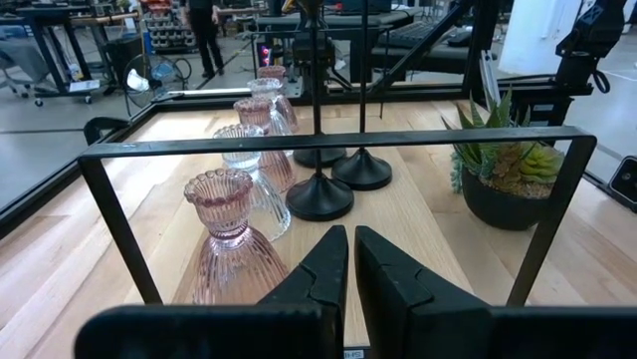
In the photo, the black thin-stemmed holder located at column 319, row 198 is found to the left of the gripper.
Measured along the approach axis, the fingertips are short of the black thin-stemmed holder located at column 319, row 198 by 10 in.
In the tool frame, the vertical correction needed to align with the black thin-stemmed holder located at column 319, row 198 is 4 in down.
